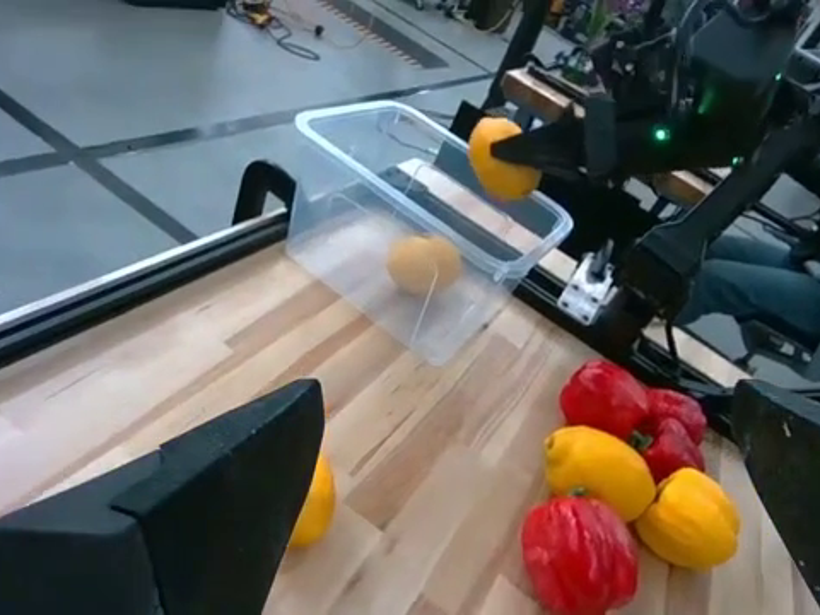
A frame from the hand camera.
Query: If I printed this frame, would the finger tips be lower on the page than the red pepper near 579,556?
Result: No.
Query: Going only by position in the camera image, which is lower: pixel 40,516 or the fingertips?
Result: Pixel 40,516.
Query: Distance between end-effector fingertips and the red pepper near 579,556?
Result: 32.2 cm.
